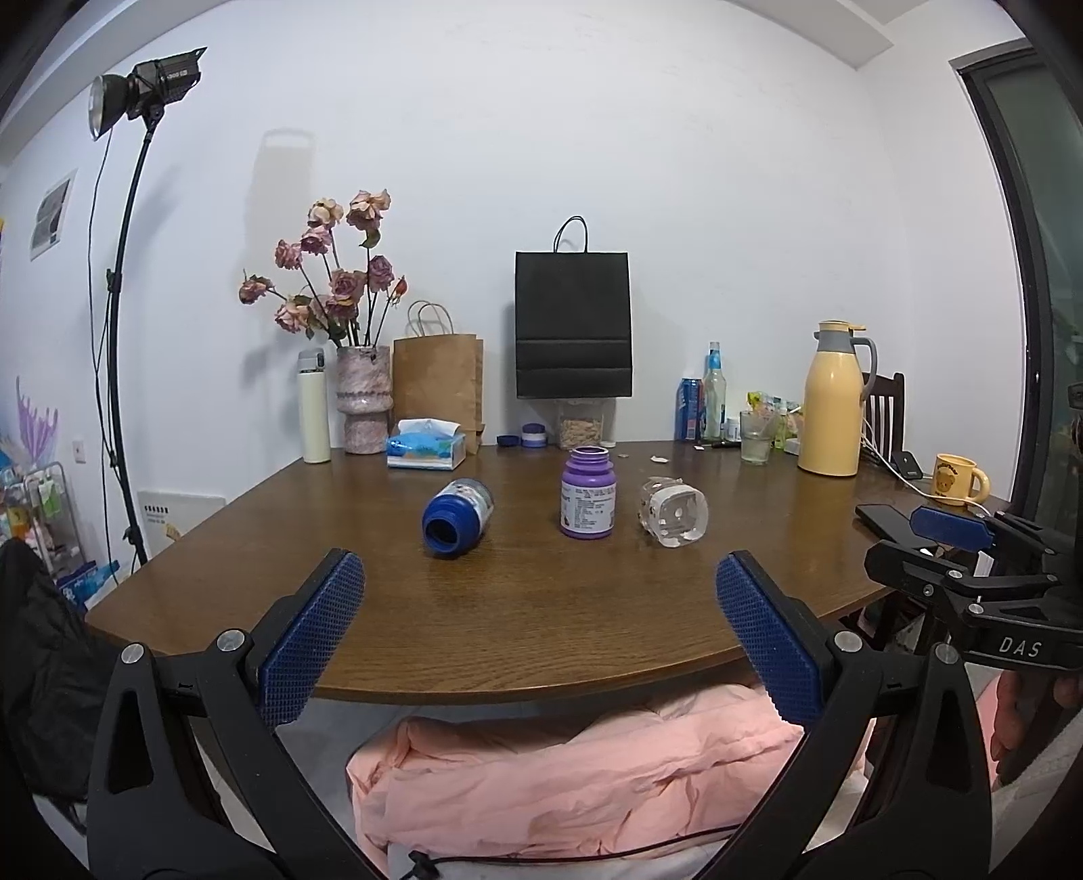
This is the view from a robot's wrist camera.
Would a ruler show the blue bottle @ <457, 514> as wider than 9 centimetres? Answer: No.
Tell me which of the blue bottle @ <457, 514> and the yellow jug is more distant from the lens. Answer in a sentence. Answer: It would be the yellow jug.
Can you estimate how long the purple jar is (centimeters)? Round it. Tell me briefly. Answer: 11 centimetres, roughly.
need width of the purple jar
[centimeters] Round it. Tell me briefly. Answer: Best guess: 6 centimetres.
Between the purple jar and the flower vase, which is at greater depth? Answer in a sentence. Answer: The more distant is the flower vase.
